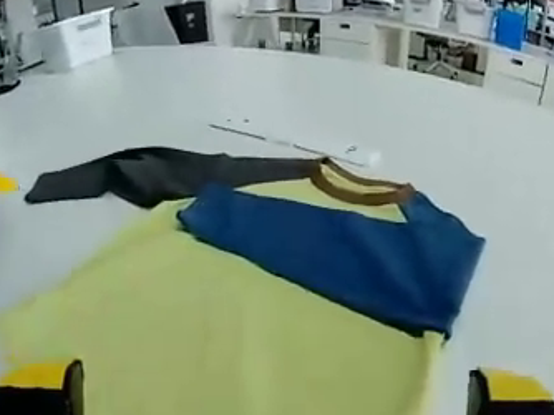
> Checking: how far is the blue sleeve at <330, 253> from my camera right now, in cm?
Around 33cm.
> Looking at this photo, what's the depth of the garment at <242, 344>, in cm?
The depth is 26cm.
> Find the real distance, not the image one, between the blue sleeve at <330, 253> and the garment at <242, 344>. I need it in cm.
Somewhere around 12cm.
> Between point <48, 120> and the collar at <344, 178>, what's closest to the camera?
Closer: the collar at <344, 178>
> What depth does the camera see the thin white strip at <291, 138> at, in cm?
I'd say 54cm.
